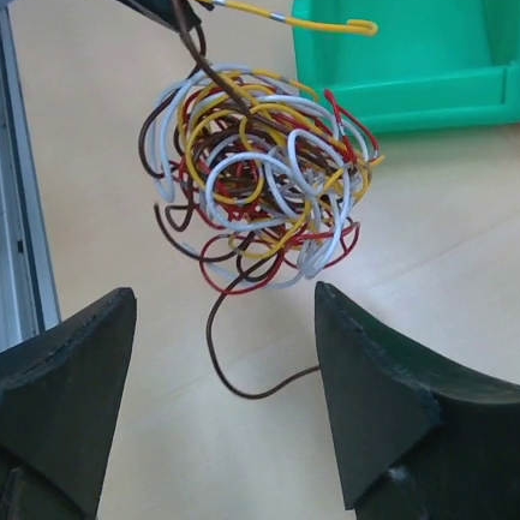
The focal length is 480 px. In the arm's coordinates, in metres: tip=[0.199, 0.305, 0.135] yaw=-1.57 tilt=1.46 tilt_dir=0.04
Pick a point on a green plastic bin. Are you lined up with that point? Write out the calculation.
Green plastic bin: at (452, 58)
Where the gripper would land if it went straight down: (296, 389)
Error right in the picture ~ 0.119 m
Error up in the picture ~ 0.195 m
Picture right, in the arm's axes = (cos(yaw), sin(yaw)) = (cos(-1.57), sin(-1.57)) = (0.001, -1.000)
Picture up, in the arm's axes = (-sin(yaw), cos(yaw)) = (1.000, 0.001)
Move = error right * picture right + error up * picture up = 0.119 * (0.001, -1.000) + 0.195 * (1.000, 0.001) = (0.195, -0.119) m
Goal = tip + move = (0.199, 0.305) + (0.195, -0.119) = (0.394, 0.186) m
Distance to move = sqrt(0.195**2 + (-0.119)**2) = 0.228 m
Lined up (within 0.02 m)? 0.228 >= 0.02, so no
